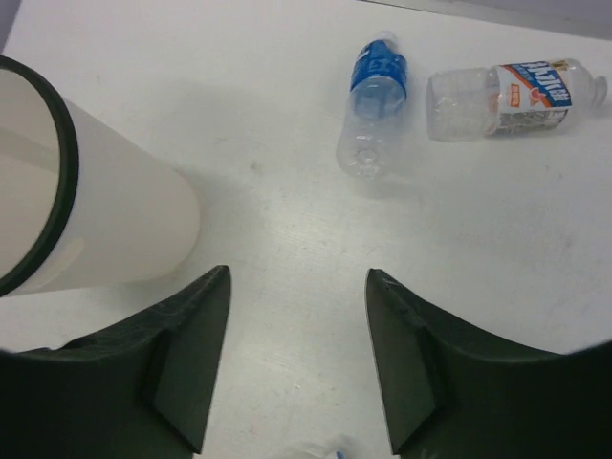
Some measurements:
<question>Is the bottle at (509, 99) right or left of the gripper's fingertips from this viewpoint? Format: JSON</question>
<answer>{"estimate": "right"}</answer>
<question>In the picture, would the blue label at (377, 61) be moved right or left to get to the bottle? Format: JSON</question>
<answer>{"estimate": "right"}</answer>
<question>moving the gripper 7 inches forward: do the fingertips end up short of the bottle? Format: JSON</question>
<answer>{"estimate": true}</answer>
